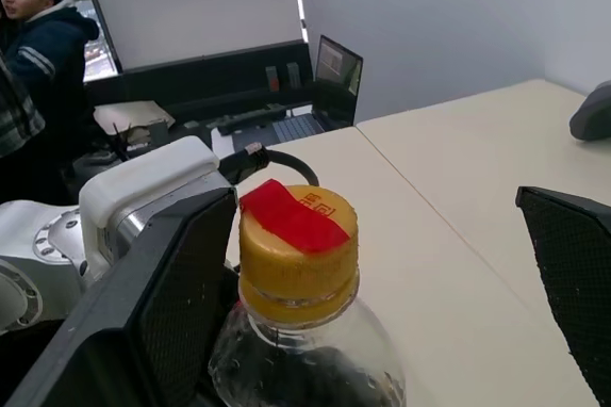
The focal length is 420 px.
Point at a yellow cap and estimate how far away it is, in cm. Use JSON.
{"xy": [292, 286], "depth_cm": 9.0}
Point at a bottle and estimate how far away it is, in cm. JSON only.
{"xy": [301, 349], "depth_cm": 10.8}
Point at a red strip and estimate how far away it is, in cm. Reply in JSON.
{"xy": [306, 229], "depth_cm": 9.2}
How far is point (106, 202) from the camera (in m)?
0.134
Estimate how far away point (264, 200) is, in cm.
9.9
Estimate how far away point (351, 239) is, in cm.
9.4
